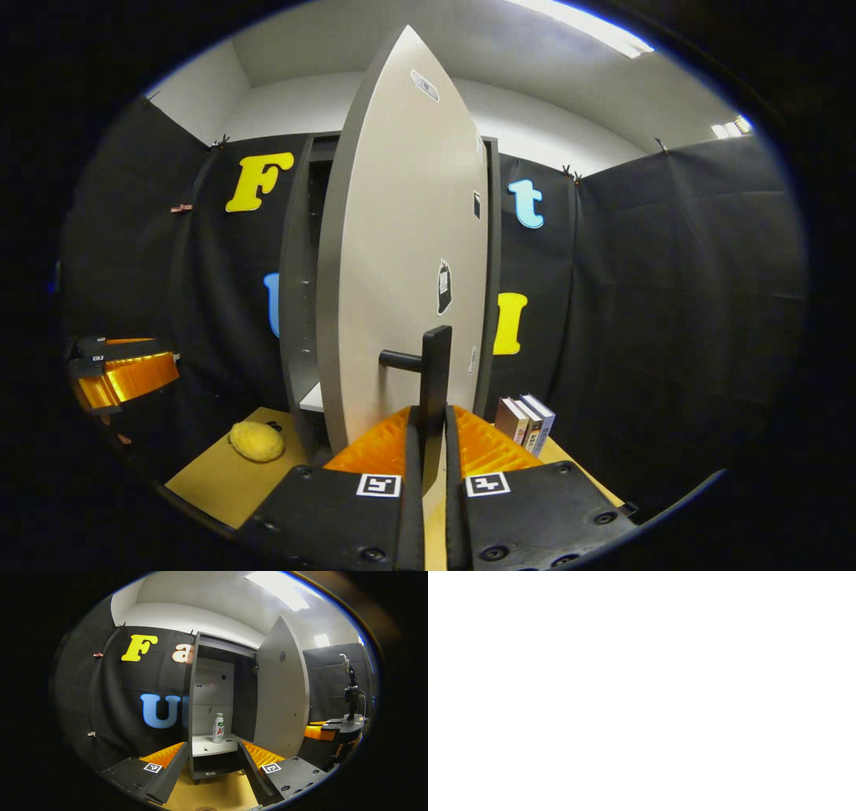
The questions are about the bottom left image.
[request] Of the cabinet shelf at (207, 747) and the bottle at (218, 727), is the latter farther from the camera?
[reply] Yes.
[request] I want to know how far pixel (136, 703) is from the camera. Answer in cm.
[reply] 67.1 centimeters.
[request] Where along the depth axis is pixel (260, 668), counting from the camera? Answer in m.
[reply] 0.561 meters.
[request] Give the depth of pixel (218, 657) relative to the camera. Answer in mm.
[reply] 687 millimeters.
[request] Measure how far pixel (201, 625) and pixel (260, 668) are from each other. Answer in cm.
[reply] 105.3 centimeters.
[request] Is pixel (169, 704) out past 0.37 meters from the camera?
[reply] Yes.
